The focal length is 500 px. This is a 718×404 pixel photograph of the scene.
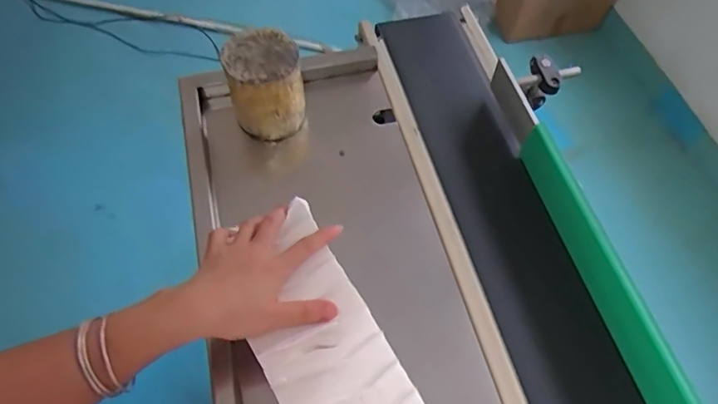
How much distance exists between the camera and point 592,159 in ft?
5.49

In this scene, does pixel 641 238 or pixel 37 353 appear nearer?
pixel 37 353

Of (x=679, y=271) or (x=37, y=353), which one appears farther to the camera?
(x=679, y=271)

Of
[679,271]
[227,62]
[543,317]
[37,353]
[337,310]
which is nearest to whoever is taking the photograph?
[37,353]

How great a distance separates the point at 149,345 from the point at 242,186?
0.28 m

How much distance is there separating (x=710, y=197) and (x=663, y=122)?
297 mm

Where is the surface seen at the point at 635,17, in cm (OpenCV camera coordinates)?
(102.4, -68.6, 185.8)

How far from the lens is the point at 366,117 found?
2.009ft

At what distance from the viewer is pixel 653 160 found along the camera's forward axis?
67.75 inches

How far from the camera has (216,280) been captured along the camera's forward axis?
15.30 inches

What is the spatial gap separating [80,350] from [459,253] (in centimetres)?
35.4

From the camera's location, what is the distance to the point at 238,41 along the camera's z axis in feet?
1.73

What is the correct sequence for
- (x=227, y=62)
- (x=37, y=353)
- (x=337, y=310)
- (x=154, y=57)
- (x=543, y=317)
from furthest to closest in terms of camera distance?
(x=154, y=57) → (x=543, y=317) → (x=227, y=62) → (x=337, y=310) → (x=37, y=353)

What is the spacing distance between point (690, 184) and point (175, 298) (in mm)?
1810

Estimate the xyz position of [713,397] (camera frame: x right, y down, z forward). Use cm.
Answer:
(110.3, 60.9, 155.9)

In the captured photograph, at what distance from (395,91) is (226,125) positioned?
213mm

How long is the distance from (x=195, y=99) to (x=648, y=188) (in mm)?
1608

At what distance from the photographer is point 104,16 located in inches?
74.12

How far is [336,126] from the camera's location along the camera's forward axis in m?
0.61

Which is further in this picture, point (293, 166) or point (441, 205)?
point (293, 166)

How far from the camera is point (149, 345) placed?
364mm

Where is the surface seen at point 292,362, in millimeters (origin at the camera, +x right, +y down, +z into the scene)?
(-52, 127, 396)

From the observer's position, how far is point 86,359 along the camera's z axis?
346 millimetres
